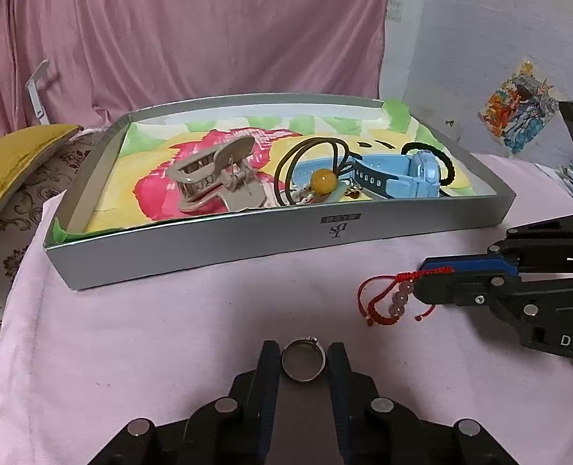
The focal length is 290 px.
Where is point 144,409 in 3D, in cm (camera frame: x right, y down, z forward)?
(-6.3, 7.3, 9.5)

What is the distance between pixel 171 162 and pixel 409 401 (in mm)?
257

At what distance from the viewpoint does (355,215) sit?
6.10 inches

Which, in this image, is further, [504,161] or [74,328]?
[504,161]

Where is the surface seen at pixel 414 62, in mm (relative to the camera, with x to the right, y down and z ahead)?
(640, -925, 1220)

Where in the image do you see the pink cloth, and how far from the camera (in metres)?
[143, 336], 0.122 metres

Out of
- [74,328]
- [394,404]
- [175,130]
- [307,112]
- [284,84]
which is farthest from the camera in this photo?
[284,84]

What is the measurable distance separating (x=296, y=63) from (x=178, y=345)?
1.280 m

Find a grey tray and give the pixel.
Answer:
(261, 240)

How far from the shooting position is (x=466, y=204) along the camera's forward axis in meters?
0.174

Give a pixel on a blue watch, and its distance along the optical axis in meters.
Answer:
(401, 177), 0.185 meters

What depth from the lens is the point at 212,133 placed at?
0.999 feet

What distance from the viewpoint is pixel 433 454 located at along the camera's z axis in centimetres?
5.2

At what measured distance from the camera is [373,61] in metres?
1.178

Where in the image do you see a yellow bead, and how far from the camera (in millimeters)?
(324,181), 189 millimeters

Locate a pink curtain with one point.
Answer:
(190, 32)

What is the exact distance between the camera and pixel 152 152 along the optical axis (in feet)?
0.870

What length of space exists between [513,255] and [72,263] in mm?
243

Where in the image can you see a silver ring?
[301,364]

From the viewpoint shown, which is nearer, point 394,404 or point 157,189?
point 394,404

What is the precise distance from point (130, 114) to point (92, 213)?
0.562 ft

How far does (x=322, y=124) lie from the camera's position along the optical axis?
1.107 feet

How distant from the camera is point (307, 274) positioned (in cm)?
15.7
